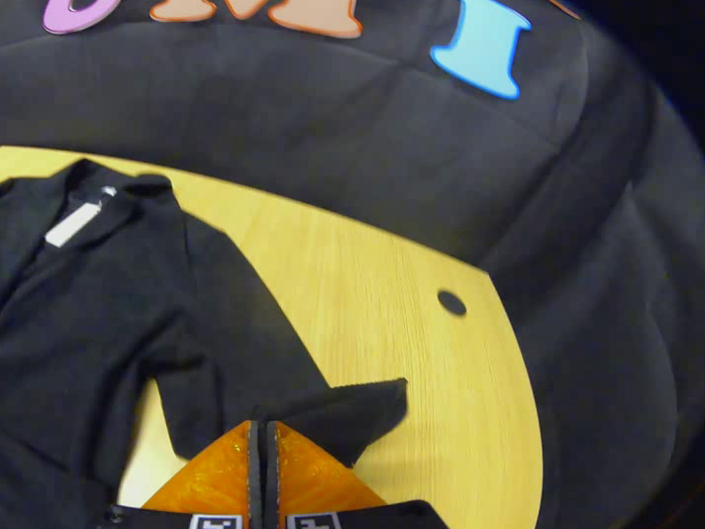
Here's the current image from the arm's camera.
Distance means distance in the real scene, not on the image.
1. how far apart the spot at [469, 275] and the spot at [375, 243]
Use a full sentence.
The actual distance between the spot at [469, 275] and the spot at [375, 243] is close to 0.181 m.
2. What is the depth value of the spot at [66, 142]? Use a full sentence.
In camera coordinates, the spot at [66, 142] has a depth of 0.435 m.
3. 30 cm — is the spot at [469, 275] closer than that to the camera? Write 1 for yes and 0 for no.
0
